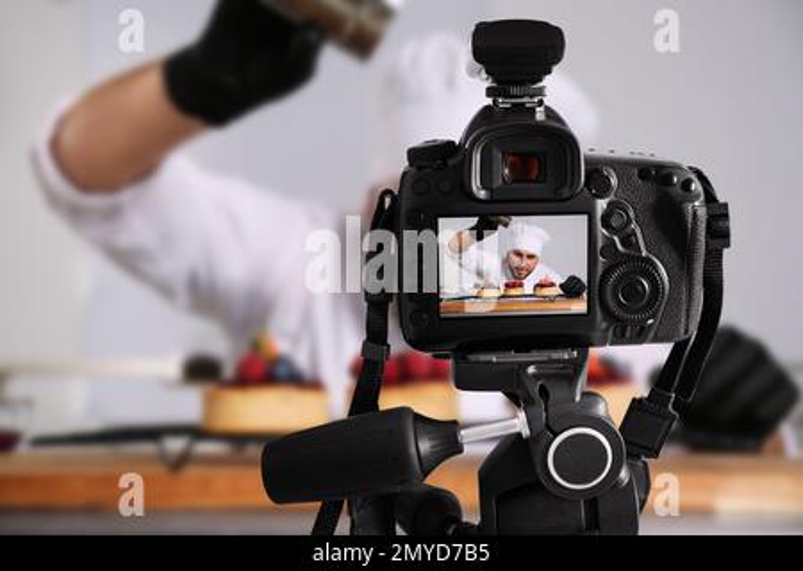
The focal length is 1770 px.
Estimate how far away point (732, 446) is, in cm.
188.8
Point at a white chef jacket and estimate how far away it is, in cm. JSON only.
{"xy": [229, 259], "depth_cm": 231.5}
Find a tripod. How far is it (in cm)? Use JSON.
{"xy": [513, 479], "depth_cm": 93.6}
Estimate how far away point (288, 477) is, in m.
0.918
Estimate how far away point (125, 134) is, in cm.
204.0
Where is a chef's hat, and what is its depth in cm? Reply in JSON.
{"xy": [448, 100], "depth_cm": 190.9}
